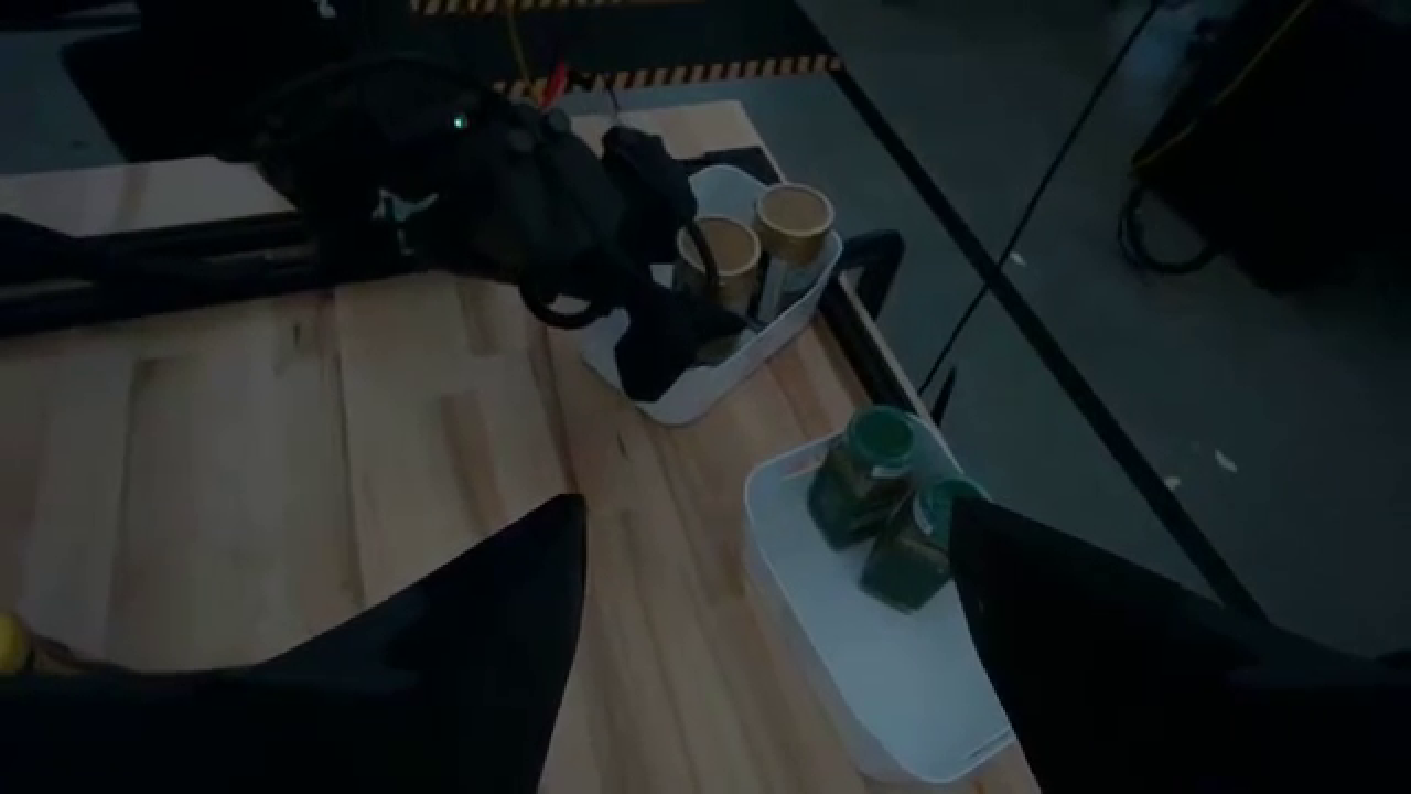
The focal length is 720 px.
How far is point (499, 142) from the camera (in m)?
0.346
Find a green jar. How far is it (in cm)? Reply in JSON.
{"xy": [860, 486], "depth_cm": 43.2}
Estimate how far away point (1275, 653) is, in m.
0.061
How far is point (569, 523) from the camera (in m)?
0.095
